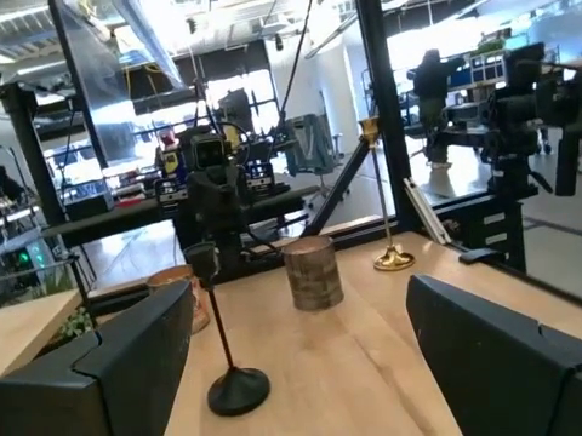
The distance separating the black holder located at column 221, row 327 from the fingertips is 315 millimetres.
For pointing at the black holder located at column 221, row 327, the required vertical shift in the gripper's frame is down.
